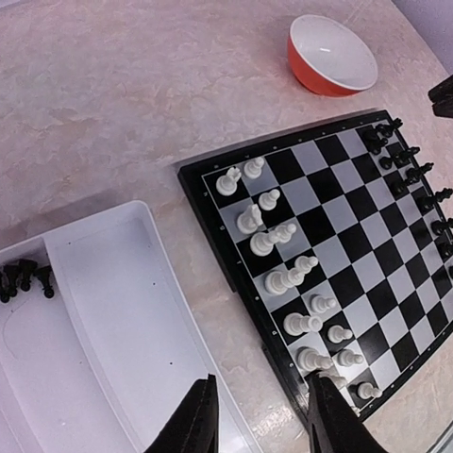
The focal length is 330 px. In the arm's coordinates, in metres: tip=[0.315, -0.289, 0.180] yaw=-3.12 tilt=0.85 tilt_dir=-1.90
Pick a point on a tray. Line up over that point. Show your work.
Tray: pixel (116, 321)
Going straight down, the gripper lands at: (184, 357)
Error right in the picture ≈ -0.053 m
Error up in the picture ≈ 0.026 m
Picture right, in the arm's axes = (cos(yaw), sin(yaw)) = (cos(-3.12), sin(-3.12)) = (-1.000, -0.022)
Picture up, in the arm's axes = (-sin(yaw), cos(yaw)) = (0.022, -1.000)
Move = error right × picture right + error up × picture up = -0.053 × (-1.000, -0.022) + 0.026 × (0.022, -1.000) = (0.054, -0.025) m
New position = tip + move = (0.315, -0.289) + (0.054, -0.025) = (0.369, -0.314) m
Distance to move = √(0.054² + (-0.025)²) = 0.060 m
Lined up to begin with (within 0.02 m)? 0.060 ≥ 0.02, so no
